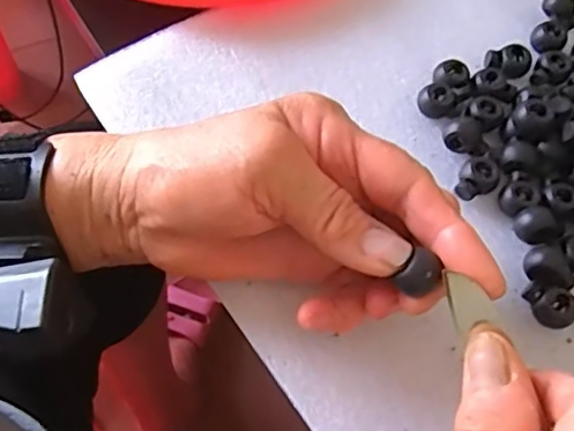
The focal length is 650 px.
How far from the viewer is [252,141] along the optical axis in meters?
0.232

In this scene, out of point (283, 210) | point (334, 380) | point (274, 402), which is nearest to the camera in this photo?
point (283, 210)

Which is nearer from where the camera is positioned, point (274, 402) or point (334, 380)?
point (334, 380)

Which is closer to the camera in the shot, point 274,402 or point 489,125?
point 489,125

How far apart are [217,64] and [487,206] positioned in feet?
0.497

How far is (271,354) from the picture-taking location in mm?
276

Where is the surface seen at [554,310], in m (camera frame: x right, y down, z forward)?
(0.113, 0.040, 0.293)

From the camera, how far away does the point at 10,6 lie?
1.315m

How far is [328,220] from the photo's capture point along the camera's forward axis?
9.33 inches

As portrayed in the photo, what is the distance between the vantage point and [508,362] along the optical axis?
0.218 metres

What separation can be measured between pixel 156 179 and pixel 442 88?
162 mm

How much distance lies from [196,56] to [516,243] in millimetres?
182

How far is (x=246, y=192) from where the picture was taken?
0.760 feet

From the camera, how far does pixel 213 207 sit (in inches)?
9.23

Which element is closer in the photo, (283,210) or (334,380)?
(283,210)

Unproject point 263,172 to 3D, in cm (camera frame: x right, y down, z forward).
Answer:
(-0.9, -1.5, 22.9)

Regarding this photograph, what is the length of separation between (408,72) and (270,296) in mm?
147

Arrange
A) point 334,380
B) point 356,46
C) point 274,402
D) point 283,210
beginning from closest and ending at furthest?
point 283,210 → point 334,380 → point 356,46 → point 274,402

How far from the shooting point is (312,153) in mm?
247

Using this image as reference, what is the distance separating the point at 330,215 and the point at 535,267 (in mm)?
112

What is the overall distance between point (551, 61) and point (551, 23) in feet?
0.088

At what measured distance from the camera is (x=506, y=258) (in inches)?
12.36

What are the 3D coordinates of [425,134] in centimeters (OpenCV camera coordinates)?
(6.8, -4.1, 33.6)
